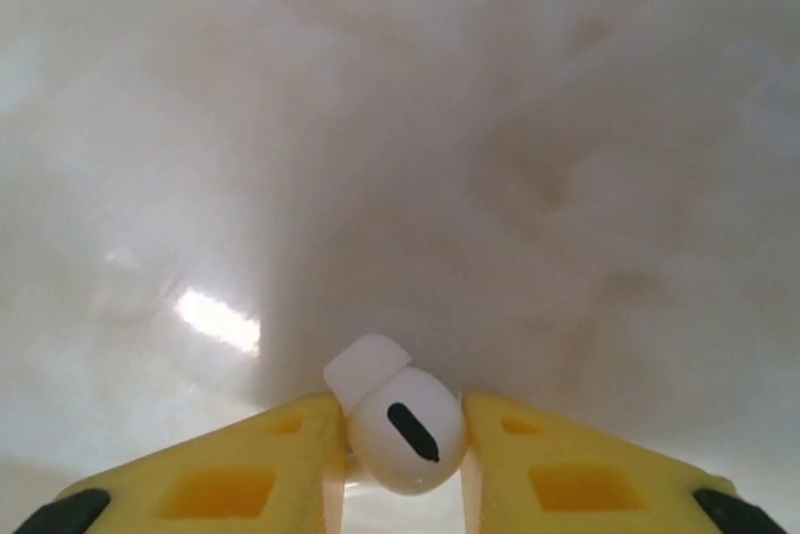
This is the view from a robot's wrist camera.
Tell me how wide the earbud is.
1.6 centimeters, roughly.
